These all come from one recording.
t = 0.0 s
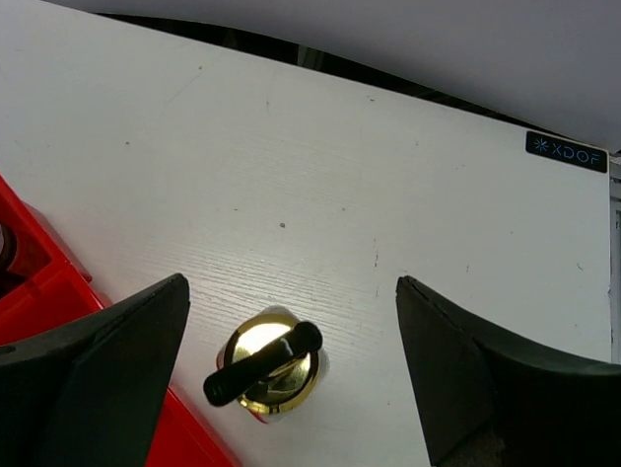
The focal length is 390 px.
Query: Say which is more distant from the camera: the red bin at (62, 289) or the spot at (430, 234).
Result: The spot at (430, 234) is further away.
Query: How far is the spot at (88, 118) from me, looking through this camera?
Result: It's 45.6 centimetres away.
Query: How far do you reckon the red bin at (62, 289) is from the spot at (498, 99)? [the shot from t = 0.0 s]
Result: 53.5 centimetres
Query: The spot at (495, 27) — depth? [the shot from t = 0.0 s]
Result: About 41.0 centimetres.
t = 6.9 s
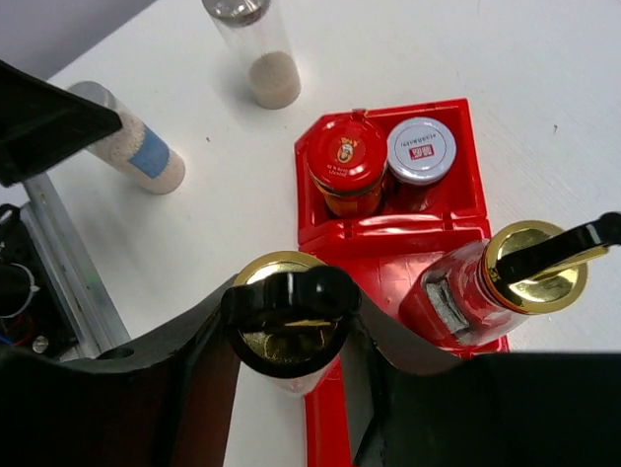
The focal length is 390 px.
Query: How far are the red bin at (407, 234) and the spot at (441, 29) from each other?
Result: 29.7 centimetres
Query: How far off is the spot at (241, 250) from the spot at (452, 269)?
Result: It's about 28.4 centimetres.
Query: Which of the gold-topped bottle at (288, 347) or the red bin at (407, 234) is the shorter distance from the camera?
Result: That would be the gold-topped bottle.
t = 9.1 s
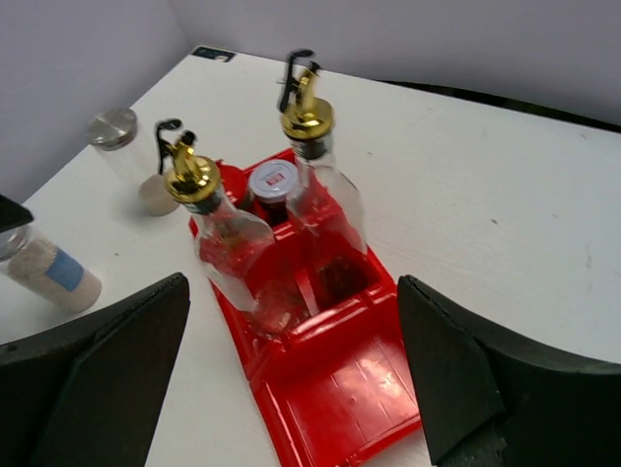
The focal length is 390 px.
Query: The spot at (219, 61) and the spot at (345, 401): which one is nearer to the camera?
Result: the spot at (345, 401)
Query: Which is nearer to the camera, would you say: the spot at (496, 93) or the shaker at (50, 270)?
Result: The shaker at (50, 270) is the nearer one.
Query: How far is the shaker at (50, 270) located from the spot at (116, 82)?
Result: Roughly 48.6 centimetres in a straight line.
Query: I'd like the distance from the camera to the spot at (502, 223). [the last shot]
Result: 49.4 centimetres or so.
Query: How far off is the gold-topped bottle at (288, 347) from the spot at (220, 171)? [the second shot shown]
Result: My estimate is 39.4 centimetres.
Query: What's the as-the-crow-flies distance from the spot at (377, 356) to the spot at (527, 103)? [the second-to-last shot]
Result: I get 46.5 centimetres.
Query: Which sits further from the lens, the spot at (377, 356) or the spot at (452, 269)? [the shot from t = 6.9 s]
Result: The spot at (452, 269) is deeper.
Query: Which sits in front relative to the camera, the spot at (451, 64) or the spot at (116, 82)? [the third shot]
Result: The spot at (451, 64) sits closer.
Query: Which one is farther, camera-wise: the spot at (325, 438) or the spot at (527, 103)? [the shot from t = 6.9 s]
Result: The spot at (527, 103), I'd say.
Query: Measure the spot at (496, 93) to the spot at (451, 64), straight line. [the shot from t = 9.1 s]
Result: roughly 8.6 centimetres
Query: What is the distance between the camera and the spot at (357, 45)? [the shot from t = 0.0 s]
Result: Estimated at 49.8 centimetres.
